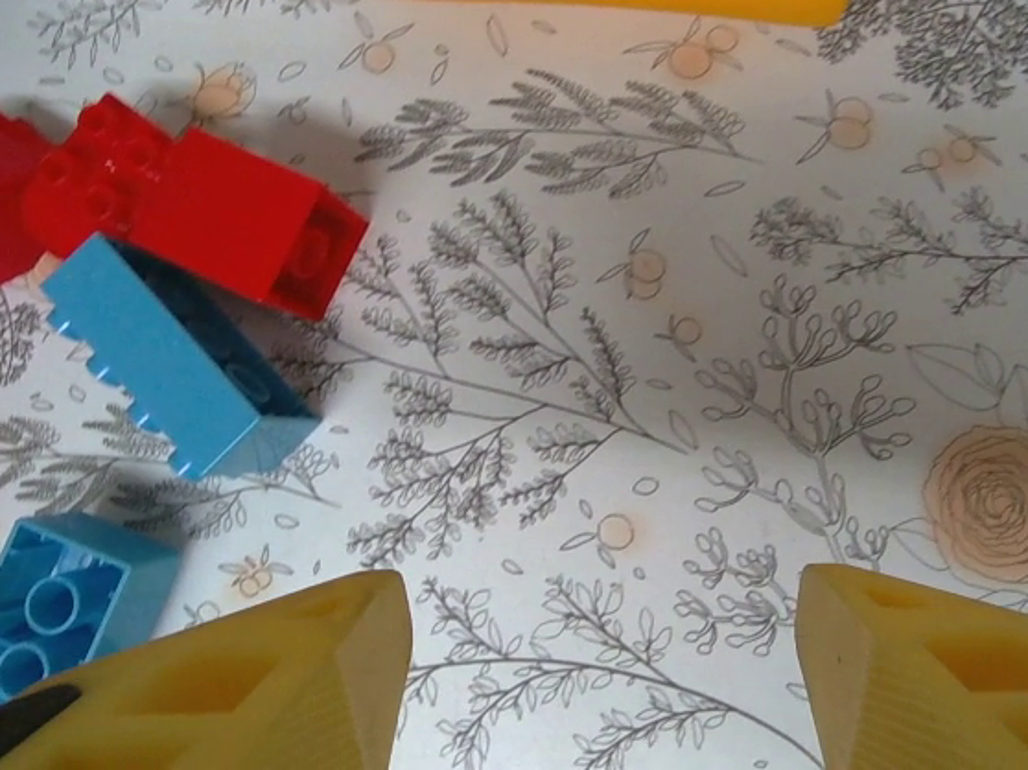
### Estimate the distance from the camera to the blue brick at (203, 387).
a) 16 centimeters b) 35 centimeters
a)

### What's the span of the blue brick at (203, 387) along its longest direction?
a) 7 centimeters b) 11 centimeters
a)

